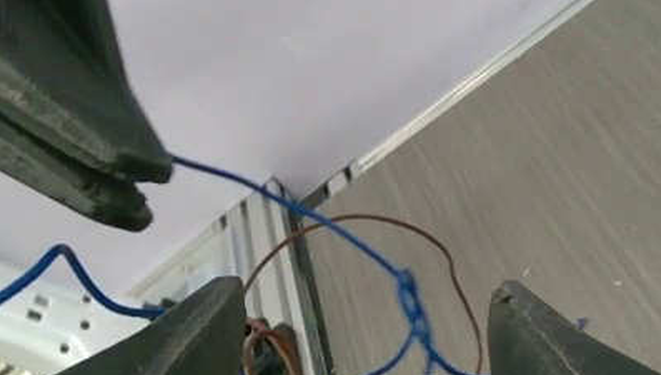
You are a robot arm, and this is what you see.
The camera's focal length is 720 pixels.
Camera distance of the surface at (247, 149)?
0.774 meters.
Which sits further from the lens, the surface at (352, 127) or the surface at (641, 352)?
The surface at (352, 127).
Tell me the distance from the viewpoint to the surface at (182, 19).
0.678 meters.
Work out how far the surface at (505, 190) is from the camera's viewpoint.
0.558 meters.
